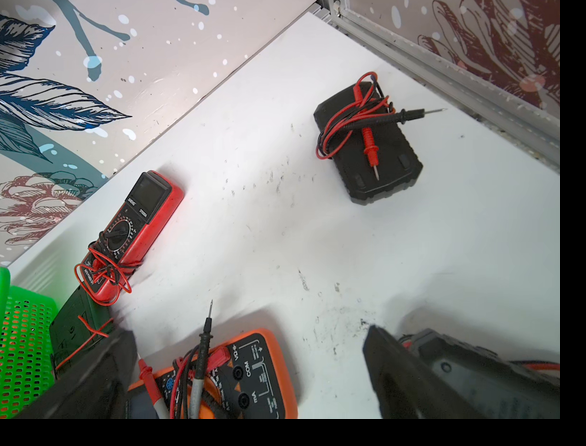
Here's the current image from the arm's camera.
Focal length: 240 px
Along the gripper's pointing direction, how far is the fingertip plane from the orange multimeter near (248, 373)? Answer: 6.2 cm
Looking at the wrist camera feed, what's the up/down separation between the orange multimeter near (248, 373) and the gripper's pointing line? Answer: 12.9 cm down
